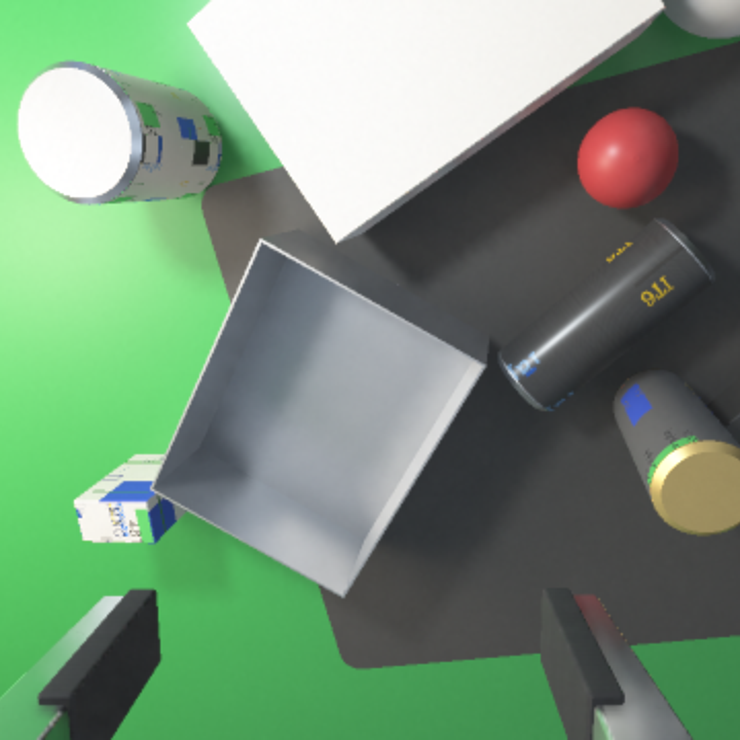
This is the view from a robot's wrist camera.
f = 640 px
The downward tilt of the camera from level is 69°.
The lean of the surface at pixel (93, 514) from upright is 90°.
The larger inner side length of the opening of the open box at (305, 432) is 0.194 m.
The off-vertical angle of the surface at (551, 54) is 90°.
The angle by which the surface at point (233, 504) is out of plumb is 0°.
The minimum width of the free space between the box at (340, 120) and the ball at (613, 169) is 0.028 m.
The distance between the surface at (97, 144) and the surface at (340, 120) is 0.132 m.
